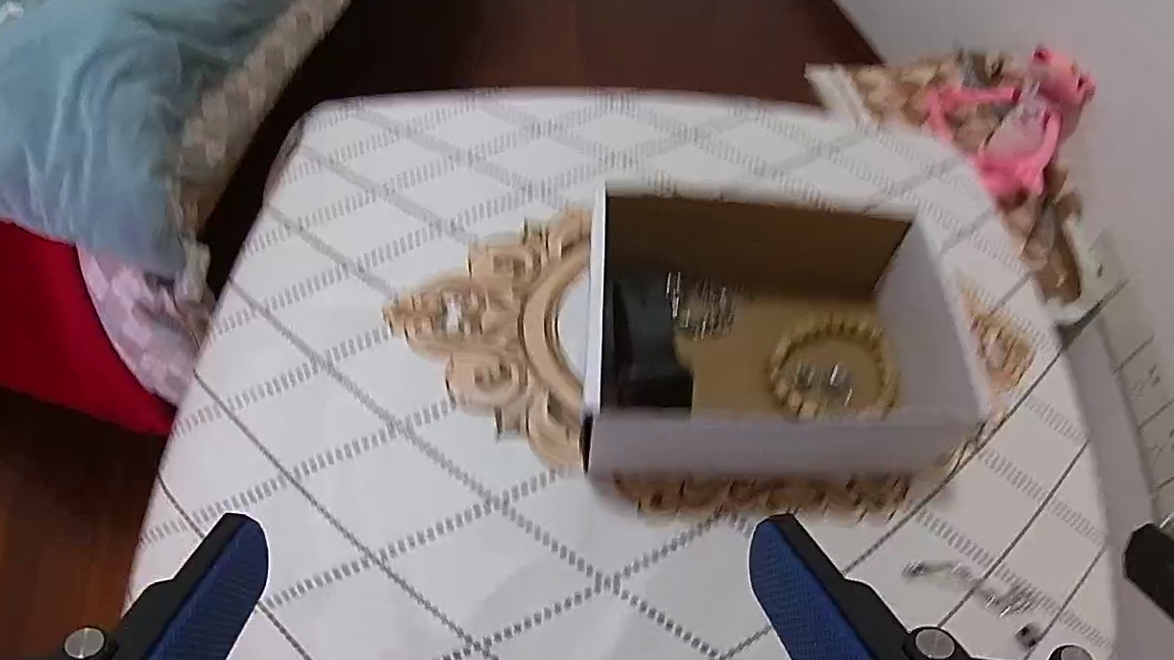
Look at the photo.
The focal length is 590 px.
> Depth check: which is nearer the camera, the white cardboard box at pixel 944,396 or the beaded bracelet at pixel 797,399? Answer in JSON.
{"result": "white cardboard box"}
